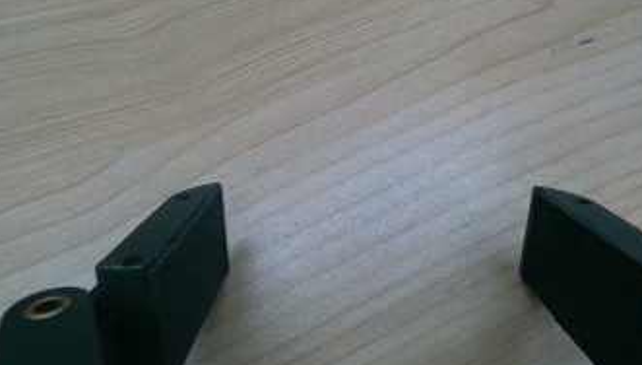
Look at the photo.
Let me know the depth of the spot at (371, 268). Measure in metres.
0.105 metres.
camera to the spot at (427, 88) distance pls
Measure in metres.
0.133 metres.
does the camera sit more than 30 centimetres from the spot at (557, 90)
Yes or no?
No.
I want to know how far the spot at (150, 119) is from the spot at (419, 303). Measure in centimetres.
9.4 centimetres.
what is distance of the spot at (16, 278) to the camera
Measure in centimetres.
10.6 centimetres.
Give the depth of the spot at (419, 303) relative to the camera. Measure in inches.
3.9 inches.
